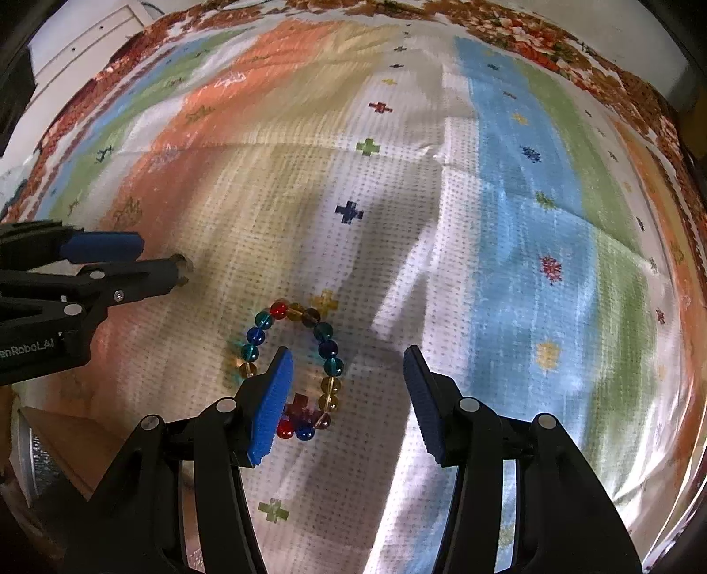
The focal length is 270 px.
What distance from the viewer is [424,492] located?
10.5cm

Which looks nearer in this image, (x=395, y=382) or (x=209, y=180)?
(x=395, y=382)

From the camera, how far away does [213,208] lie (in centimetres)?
16.3

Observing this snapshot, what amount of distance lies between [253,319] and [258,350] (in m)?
0.02

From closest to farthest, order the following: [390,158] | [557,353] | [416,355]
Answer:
1. [416,355]
2. [557,353]
3. [390,158]

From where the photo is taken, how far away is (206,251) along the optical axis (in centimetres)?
15.2

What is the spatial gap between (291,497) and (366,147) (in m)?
0.22

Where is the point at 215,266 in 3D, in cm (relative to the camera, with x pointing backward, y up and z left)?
(-14.9, 1.4, 8.2)

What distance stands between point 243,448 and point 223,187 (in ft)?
0.56

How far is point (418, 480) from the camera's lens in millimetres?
107

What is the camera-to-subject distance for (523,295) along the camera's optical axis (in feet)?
0.47

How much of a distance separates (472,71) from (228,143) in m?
0.31

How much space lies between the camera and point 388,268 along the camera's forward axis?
0.14 metres

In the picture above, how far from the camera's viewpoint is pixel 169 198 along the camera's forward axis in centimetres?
17.0

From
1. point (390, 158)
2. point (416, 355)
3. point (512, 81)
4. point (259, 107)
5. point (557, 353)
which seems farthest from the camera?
point (512, 81)

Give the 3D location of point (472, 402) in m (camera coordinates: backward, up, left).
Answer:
(-0.075, -0.036, -0.038)

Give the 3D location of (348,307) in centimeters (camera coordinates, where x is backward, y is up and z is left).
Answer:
(-13.9, -1.0, 0.2)

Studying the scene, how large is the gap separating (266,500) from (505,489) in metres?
0.13

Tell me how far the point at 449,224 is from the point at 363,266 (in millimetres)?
60

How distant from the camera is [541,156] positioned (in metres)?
0.18

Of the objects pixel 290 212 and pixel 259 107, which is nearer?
pixel 290 212

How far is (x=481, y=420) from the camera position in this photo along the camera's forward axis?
0.07 m

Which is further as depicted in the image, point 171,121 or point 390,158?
point 171,121
